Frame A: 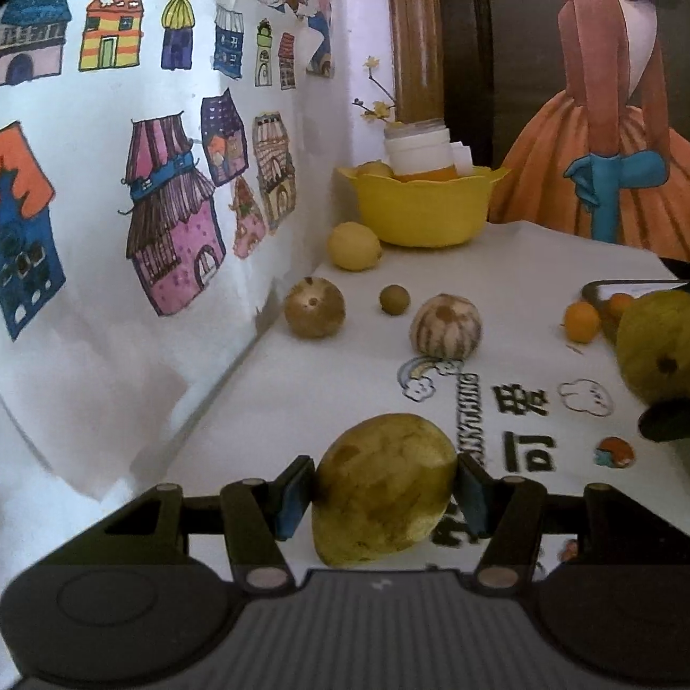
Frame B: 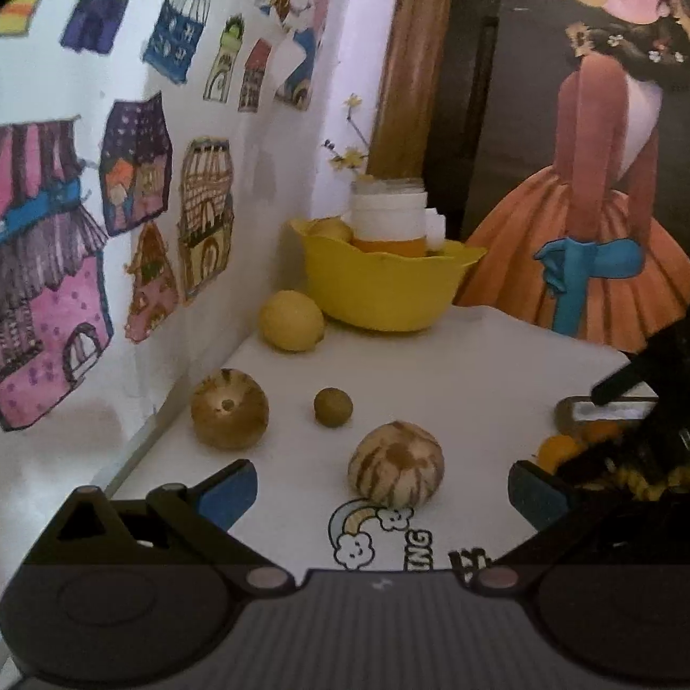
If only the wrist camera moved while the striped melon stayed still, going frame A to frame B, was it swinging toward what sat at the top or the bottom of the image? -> the top
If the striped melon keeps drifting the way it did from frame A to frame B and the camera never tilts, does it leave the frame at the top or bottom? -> bottom
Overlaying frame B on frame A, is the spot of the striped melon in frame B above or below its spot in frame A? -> below
